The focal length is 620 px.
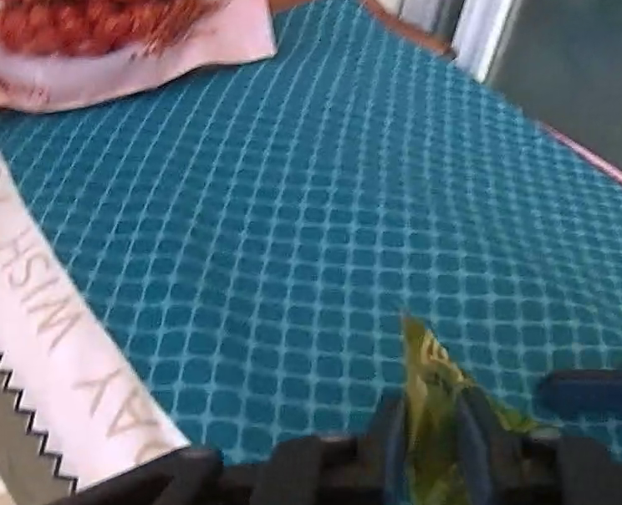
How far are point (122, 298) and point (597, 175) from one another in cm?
28.0

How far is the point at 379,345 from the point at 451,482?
0.296ft

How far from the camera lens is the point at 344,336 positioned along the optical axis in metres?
0.229

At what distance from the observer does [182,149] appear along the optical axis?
11.90 inches

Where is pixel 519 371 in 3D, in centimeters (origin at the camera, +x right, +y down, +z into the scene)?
(7.8, 4.6, 22.5)

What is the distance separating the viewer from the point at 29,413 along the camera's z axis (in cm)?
18.5

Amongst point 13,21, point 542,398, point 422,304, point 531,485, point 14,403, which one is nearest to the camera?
point 531,485

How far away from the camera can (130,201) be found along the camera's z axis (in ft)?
0.885

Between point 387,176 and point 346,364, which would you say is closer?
point 346,364

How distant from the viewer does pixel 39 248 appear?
0.789 feet

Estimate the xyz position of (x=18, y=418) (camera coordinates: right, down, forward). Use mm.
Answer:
(-98, 52, 184)

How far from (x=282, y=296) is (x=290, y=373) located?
3.7 centimetres

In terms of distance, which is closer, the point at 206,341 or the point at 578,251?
the point at 206,341

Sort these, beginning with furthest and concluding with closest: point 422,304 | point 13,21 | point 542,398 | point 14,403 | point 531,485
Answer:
point 13,21
point 422,304
point 542,398
point 14,403
point 531,485

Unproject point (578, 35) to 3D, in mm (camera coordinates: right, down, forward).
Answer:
(217, -184, 464)

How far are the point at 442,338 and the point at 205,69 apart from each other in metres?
0.227

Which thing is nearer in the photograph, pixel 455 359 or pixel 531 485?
pixel 531 485

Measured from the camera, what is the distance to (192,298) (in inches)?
9.09

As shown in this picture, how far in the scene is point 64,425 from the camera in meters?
0.184

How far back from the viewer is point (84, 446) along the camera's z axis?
18.0 cm

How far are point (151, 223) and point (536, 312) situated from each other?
0.545ft

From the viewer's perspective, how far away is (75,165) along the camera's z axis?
28.5cm

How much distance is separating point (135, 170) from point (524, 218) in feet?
0.635
